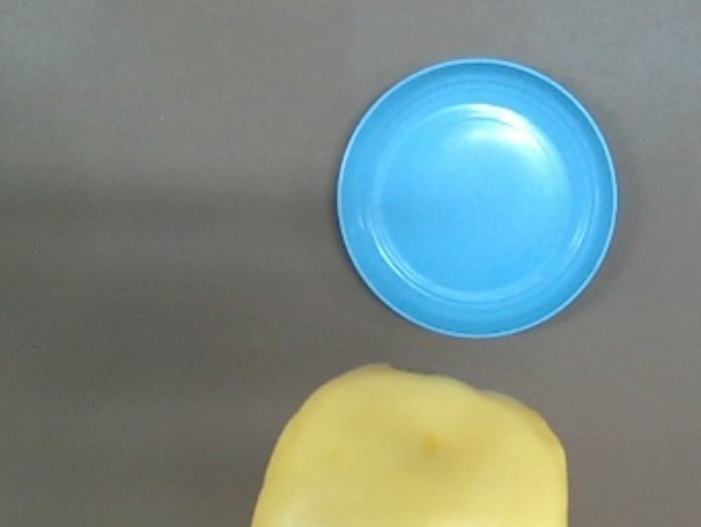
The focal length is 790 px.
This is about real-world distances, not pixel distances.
Query: distance between pixel (424, 472) and pixel (323, 266)?
Result: 47.1 centimetres.
Query: What's the distance to pixel (117, 399) from the camera position?
Result: 65.4 centimetres.
Query: Pixel (3, 170) and pixel (424, 472): which is further from the camera?
Result: Pixel (3, 170).
Query: Find the depth of pixel (460, 266).
Result: 57.8 centimetres.
Query: How far back from the lens is pixel (350, 215)?
Result: 57.7 centimetres.
Query: At what distance from the camera does pixel (215, 464) appear?
Result: 65.0 centimetres.
